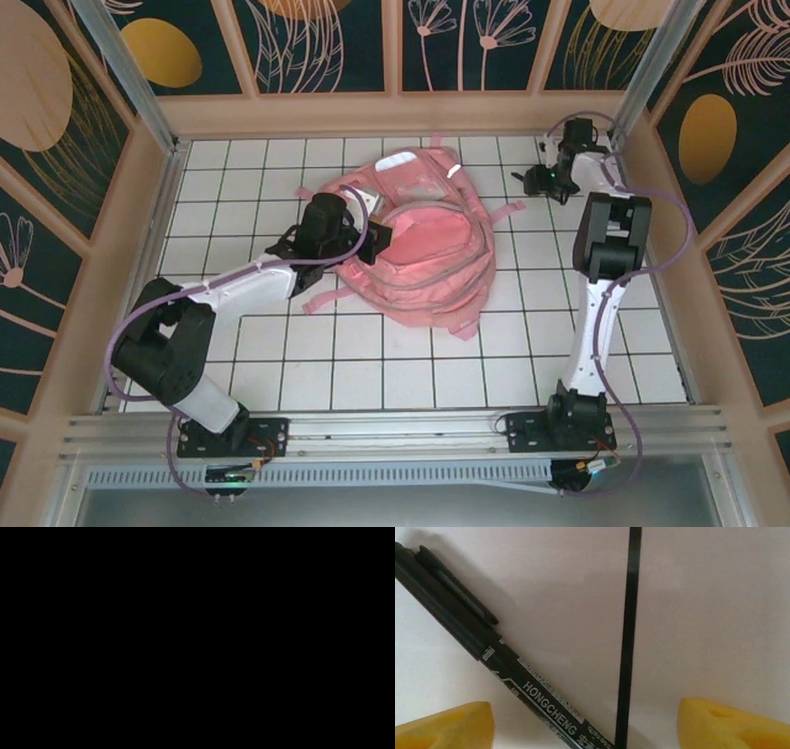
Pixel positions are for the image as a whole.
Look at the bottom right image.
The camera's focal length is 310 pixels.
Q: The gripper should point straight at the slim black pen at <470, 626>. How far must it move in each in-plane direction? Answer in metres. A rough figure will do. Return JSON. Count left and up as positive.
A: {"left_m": 0.04, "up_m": 0.02}
